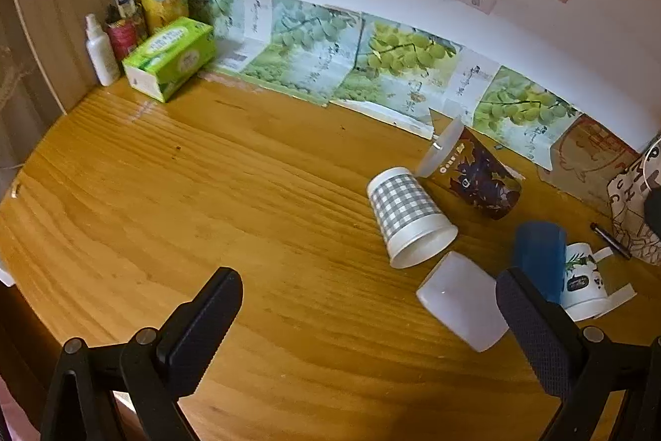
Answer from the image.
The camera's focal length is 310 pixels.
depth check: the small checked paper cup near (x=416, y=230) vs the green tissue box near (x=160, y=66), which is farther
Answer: green tissue box
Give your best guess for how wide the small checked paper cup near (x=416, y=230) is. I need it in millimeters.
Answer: 57
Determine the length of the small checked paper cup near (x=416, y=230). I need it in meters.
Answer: 0.10
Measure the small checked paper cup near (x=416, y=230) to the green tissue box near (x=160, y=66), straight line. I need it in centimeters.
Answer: 38
